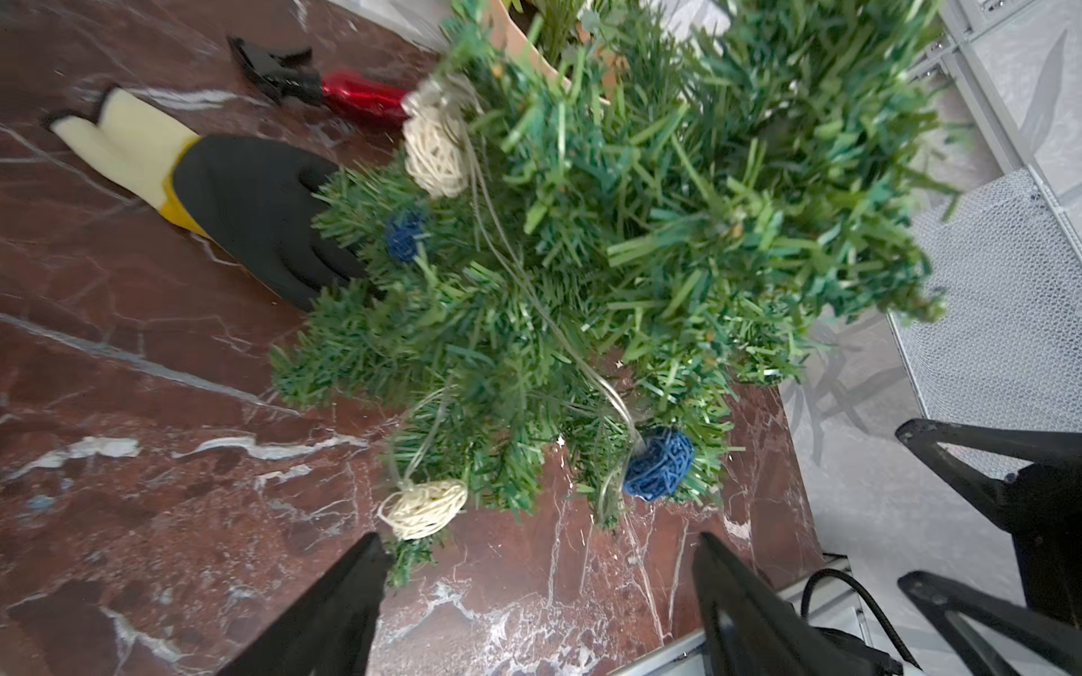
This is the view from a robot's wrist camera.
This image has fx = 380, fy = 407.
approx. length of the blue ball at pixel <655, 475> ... 2.9 cm
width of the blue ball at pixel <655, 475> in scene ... 1.8 cm
